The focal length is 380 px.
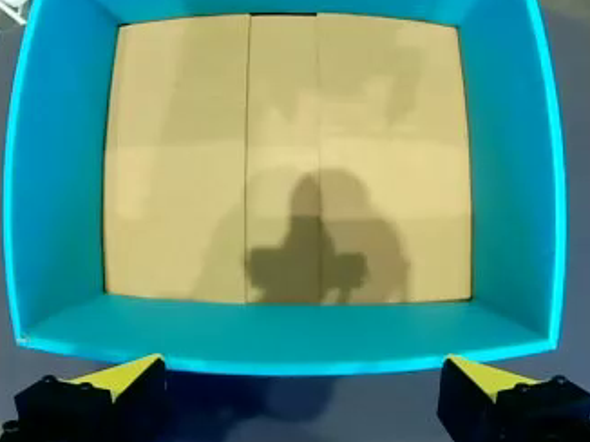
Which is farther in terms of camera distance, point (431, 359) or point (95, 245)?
point (95, 245)

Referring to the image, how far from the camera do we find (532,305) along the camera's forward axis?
0.226m

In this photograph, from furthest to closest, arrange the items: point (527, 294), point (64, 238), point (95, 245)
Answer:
point (95, 245) > point (64, 238) > point (527, 294)

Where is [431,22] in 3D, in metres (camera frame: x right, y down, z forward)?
(0.137, -0.201, 0.333)

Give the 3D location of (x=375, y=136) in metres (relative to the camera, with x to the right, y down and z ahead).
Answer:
(0.073, -0.076, 0.337)

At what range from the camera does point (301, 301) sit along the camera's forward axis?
339mm

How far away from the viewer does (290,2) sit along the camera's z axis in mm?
318

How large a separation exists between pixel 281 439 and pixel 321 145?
29.3cm

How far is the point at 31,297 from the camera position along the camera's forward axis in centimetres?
22.6

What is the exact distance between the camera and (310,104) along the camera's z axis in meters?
0.338

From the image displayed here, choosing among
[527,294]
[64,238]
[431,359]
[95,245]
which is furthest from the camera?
[95,245]

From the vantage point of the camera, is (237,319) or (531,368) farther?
(531,368)

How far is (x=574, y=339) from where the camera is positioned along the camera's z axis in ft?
1.111

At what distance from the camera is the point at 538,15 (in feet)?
0.657

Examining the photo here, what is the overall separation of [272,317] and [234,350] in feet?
0.245

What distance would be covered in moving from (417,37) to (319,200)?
0.625 ft

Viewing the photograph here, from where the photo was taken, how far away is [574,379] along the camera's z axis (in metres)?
0.340

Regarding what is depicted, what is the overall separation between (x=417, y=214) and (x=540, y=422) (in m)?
0.291

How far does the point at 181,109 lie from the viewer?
34.0 cm

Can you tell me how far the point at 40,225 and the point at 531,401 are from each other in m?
0.302

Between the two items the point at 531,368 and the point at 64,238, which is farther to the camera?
the point at 531,368

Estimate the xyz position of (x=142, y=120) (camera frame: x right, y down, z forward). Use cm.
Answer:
(-14.8, -9.6, 34.0)

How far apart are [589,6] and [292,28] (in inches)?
65.82
